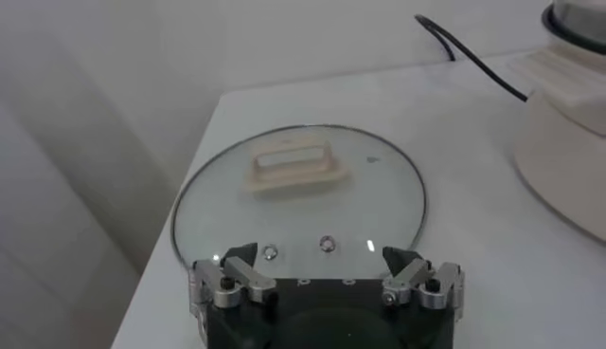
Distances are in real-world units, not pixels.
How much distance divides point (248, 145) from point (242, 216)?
13.6 cm

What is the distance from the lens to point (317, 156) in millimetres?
328

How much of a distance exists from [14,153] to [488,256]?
0.645m

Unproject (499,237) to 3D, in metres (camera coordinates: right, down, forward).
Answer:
(0.178, 0.056, 0.283)

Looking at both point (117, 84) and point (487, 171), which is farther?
point (117, 84)

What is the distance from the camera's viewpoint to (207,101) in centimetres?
62.1

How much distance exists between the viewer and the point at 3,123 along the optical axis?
46.5 centimetres

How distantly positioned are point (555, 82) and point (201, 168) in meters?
0.374

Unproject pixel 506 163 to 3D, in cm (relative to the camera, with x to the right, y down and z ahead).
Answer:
(23.3, -1.4, 35.7)

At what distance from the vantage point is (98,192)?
0.744 metres

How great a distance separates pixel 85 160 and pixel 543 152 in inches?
32.21

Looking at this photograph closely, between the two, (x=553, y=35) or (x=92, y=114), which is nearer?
(x=553, y=35)

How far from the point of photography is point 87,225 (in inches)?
23.33

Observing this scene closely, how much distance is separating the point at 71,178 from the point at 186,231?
22.52 inches

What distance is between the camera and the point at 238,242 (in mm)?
307

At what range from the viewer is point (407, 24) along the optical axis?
1.814 ft

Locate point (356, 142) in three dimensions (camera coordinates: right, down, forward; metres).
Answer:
(0.069, -0.044, 0.416)

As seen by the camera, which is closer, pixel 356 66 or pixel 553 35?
pixel 553 35

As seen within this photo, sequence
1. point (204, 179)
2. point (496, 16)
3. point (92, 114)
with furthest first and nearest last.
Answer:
1. point (92, 114)
2. point (496, 16)
3. point (204, 179)

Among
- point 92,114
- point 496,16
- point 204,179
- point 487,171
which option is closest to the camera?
point 487,171

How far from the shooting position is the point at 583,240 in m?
0.269

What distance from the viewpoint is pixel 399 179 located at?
0.352 metres

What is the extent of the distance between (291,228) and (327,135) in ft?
0.560
